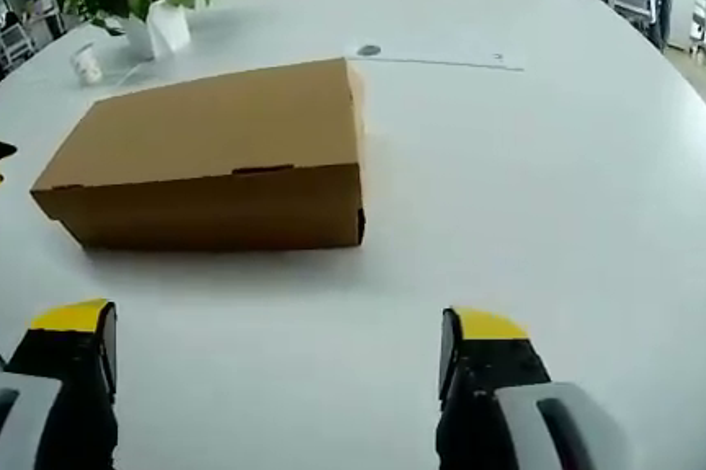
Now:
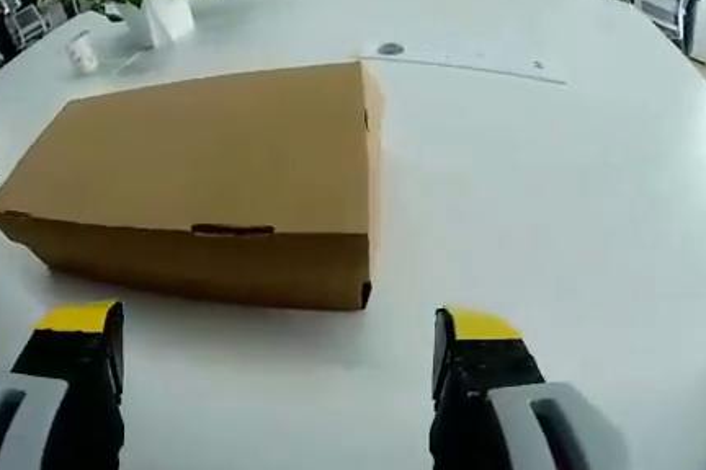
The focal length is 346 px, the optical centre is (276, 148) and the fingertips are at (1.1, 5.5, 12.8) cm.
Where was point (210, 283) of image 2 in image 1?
[224, 232]
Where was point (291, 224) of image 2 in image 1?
[300, 163]
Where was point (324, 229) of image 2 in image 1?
[324, 163]
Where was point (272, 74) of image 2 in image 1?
[269, 70]
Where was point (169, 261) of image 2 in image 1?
[189, 217]
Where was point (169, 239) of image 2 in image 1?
[191, 190]
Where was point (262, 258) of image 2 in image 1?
[271, 197]
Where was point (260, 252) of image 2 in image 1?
[270, 191]
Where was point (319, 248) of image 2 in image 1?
[320, 181]
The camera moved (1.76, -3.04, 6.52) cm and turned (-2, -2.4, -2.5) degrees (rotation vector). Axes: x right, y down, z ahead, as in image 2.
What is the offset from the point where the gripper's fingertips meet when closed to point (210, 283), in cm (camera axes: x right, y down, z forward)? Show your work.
Same point in image 1: (224, 232)
Lens distortion: too large to triangulate
Depth ≈ 19.8 cm
Right of the camera ≈ -4.1 cm
Down from the camera ≈ 8.3 cm
Offset = (right, down, depth) - fingertips = (-4.1, 8.3, 19.8) - (1.1, 5.5, 12.8) = (-5.2, 2.8, 7.0) cm
Is that point where the fingertips would close? no
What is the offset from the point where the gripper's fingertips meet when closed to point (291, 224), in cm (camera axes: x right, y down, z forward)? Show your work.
Same point in image 1: (300, 163)
Lens distortion: small
Without the rotation = (300, 163) rotated by (2, 2.4, 2.5) degrees = (314, 152)
Parallax in y = 152 - 224 = -72 px
Pixels from centre = 152 - 148 = 4 px
Depth = (focal length * move down - pixels from centre * move ahead) / parallax = (346 * (-3.04) - 4 * 6.52) / (-72) = (-1051.84 - 26.08) / (-72) = -1077.92 / (-72) = 15.0 cm
Right of the camera = (x - centre x) * depth / focal length = (291 - 276) * 15.0 / 346 = 0.7 cm
Down from the camera = (y - centre y) * depth / focal length = (224 - 148) * 15.0 / 346 = 3.3 cm
Offset = (right, down, depth) - fingertips = (0.7, 3.3, 15.0) - (1.1, 5.5, 12.8) = (-0.4, -2.2, 2.2) cm
Is that point where the fingertips would close? no
